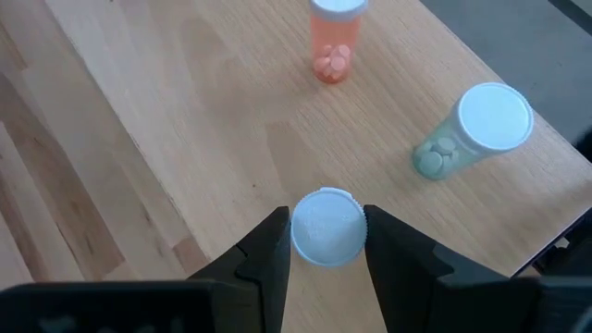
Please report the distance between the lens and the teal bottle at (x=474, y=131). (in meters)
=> approx. 0.104 meters
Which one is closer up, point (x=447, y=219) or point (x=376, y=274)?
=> point (x=376, y=274)
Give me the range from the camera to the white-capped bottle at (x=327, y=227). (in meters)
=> approx. 0.099 meters
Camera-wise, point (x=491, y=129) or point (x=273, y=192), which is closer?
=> point (x=491, y=129)
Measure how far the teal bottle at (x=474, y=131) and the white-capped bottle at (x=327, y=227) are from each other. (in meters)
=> approx. 0.061 meters
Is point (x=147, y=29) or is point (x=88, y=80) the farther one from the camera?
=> point (x=88, y=80)
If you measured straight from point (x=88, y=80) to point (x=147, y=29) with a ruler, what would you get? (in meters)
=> approx. 0.224 meters
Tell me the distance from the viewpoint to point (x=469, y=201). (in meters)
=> approx. 0.158 meters
